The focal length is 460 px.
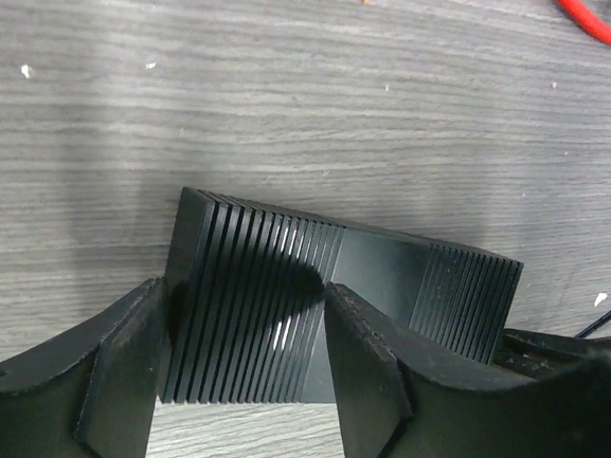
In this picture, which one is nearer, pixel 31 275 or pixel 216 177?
pixel 31 275

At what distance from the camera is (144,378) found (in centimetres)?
11.3

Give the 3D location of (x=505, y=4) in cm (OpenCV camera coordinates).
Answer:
(8.4, -9.6, 20.6)

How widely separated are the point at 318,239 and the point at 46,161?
0.289 ft

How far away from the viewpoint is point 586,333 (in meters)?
0.257

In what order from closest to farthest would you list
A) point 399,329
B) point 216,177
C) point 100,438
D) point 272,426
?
1. point 100,438
2. point 399,329
3. point 216,177
4. point 272,426

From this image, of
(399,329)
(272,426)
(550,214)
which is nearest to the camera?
(399,329)

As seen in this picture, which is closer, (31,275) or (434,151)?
(31,275)

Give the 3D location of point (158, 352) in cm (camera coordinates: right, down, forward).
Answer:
(-4.3, 3.6, 12.9)

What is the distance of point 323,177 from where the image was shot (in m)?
0.179

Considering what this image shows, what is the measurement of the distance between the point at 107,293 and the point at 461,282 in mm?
129

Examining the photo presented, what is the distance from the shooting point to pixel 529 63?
0.219m

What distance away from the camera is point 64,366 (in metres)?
0.073

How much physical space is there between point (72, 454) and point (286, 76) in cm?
13.5

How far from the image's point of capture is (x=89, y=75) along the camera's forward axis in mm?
133

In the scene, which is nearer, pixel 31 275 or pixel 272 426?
pixel 31 275

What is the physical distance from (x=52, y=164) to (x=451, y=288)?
0.146m

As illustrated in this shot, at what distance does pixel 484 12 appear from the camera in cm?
20.1

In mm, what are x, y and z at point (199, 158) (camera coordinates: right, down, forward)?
(-37, -24, 154)

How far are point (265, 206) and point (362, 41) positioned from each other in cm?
7.6

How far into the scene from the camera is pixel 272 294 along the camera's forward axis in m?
0.145

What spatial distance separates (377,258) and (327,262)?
0.020m

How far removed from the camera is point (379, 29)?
179 millimetres
